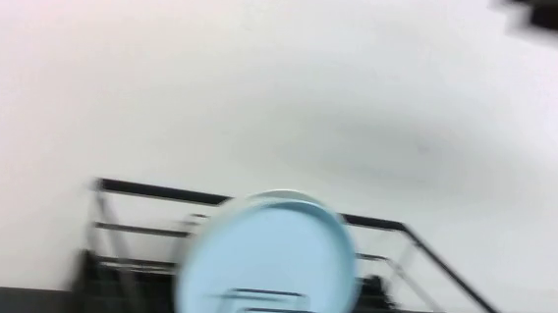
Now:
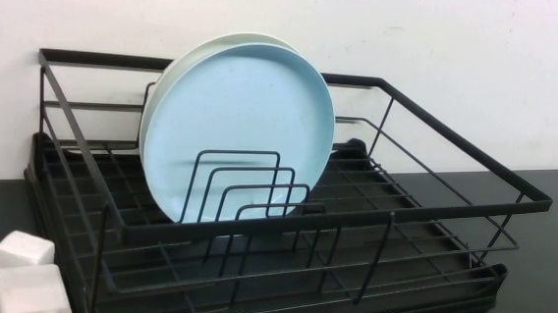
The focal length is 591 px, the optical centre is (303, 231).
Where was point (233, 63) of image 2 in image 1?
[269, 214]
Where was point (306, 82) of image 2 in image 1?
[334, 234]
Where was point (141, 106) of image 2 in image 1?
[182, 234]
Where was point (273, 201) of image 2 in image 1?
out of view
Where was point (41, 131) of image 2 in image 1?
[86, 248]
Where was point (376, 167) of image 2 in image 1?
[394, 305]
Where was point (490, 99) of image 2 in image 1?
[507, 250]
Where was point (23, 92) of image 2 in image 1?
[79, 215]
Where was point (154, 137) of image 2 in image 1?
[191, 273]
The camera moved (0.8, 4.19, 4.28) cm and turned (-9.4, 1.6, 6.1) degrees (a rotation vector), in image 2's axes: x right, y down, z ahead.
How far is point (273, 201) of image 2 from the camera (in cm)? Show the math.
In image 1: out of view, so can't triangulate
Depth ~ 62.2 cm
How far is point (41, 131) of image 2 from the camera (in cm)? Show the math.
In image 1: (86, 248)
Lens distortion: small
With the camera's turn undone = (86, 248) rotated by (9.4, -1.6, -6.1) degrees = (64, 175)
Disparity in y = 175 - 131 = 44 px
Pixels from centre = 175 - 231 = -56 px
Depth = (focal length * move down - pixels from centre * move ahead) / disparity = (591 * 4.19 - (-56) * 4.28) / 44 = (2476.29 - (-239.68)) / 44 = 2715.97 / 44 = 61.7 cm
